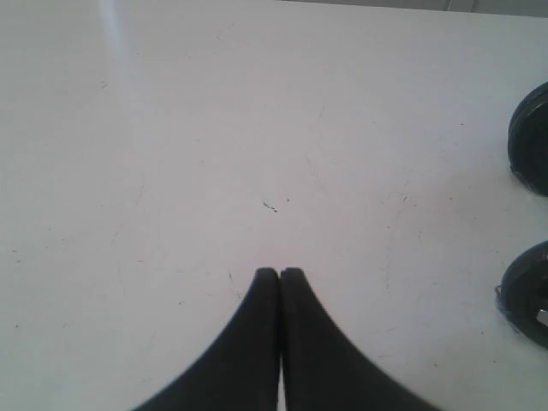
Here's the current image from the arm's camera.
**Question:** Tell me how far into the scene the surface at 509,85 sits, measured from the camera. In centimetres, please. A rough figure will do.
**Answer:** 48 centimetres.

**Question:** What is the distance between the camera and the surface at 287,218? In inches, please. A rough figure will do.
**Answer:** 12 inches.

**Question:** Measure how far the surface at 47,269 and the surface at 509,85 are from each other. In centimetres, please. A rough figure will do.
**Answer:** 49 centimetres.

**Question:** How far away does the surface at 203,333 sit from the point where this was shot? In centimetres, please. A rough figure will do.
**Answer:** 24 centimetres.

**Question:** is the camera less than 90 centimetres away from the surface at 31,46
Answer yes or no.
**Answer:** Yes.

